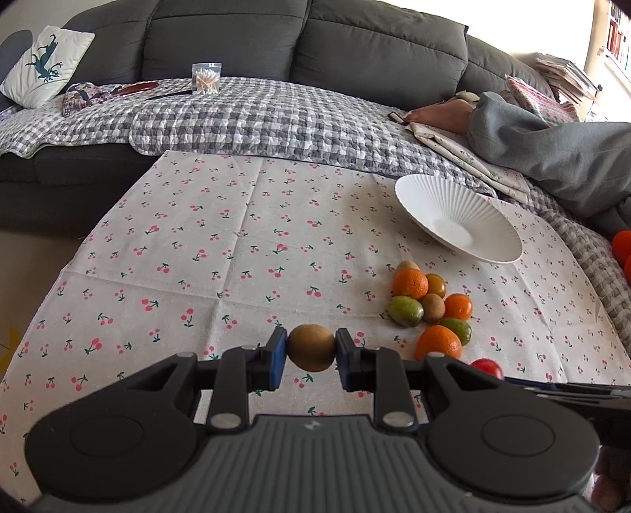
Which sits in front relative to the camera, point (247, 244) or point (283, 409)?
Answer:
point (283, 409)
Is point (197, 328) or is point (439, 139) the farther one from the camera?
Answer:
point (439, 139)
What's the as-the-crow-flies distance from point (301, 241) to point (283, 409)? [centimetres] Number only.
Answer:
19.8
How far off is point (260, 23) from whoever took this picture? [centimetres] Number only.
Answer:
74.6
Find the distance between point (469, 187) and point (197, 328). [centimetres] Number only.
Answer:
54.1
